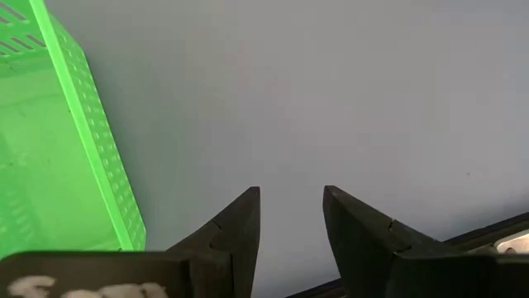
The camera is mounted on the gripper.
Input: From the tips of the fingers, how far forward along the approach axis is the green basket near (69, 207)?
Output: 38 mm.
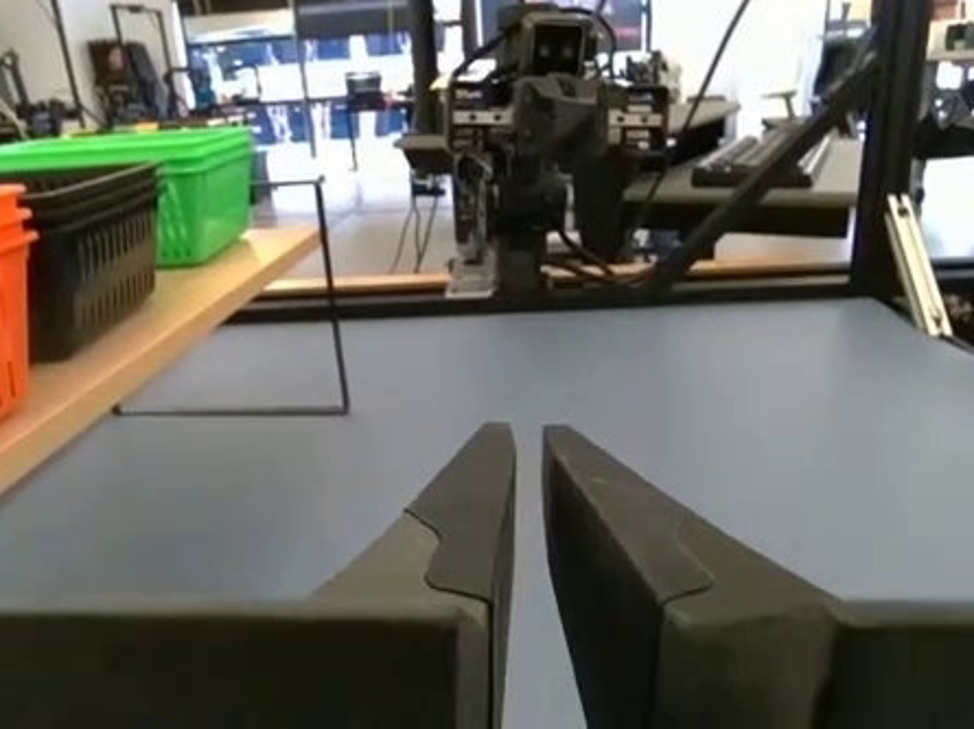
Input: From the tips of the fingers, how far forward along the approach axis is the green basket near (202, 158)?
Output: 314 mm.
